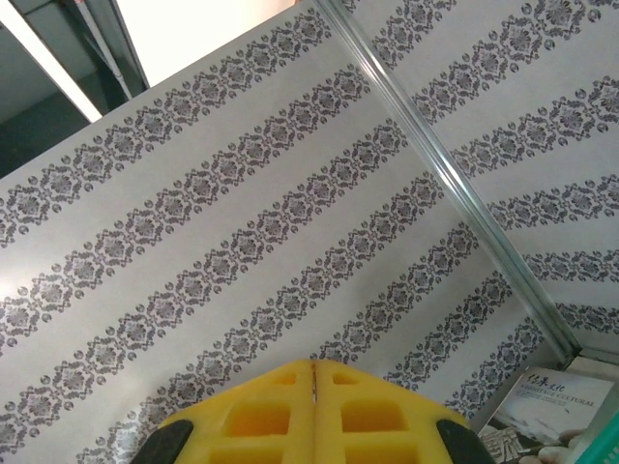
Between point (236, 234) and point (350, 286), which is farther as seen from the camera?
point (350, 286)

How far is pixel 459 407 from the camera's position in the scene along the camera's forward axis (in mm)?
790

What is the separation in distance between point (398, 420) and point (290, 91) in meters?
0.739

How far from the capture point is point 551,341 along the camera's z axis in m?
0.846

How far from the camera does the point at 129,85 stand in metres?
3.344

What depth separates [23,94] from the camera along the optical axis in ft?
10.605

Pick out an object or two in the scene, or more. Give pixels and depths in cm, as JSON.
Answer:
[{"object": "patterned wall", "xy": [290, 193], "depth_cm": 72.4}]

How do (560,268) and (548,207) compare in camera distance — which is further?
(560,268)

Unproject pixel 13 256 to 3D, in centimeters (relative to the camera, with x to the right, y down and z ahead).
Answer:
(-47.3, 3.3, 60.0)

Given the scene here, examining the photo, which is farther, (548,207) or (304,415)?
(548,207)

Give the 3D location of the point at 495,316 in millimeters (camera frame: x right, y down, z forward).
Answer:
(404, 175, 822)

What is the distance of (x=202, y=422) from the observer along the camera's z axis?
6.3cm

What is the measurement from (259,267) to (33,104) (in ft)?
12.181

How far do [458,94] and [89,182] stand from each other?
65.3 cm

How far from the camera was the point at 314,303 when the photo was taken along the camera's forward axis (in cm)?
72.6

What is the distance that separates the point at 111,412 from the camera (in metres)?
0.627

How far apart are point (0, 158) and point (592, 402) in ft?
13.682

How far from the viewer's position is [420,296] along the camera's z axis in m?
0.781
